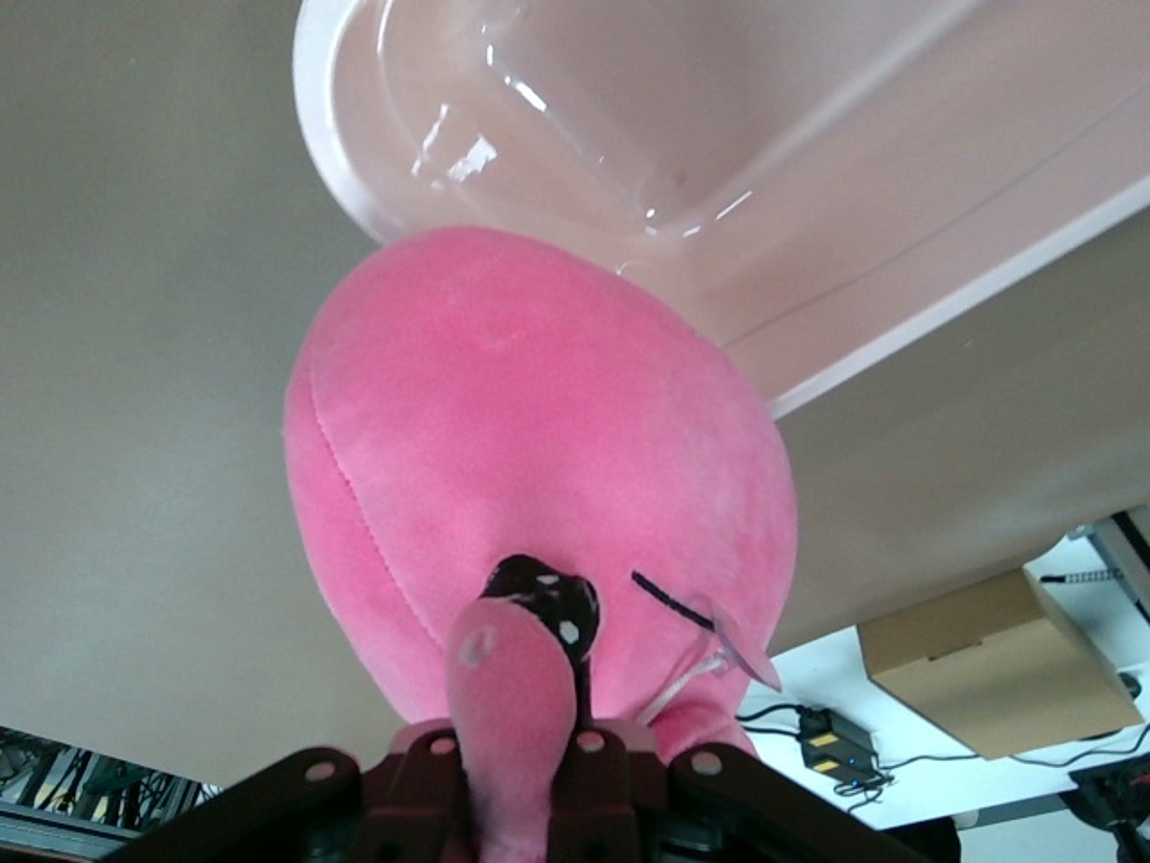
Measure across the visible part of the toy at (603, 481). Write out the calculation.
Actual span ≈ 16.9 cm
Edge pixels: (337, 618), (759, 401)
Span in pixels = √((759 − 337)² + (618 − 401)²) = 475 px
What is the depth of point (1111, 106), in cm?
26.3
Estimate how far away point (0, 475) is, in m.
0.563
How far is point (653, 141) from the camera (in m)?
0.358
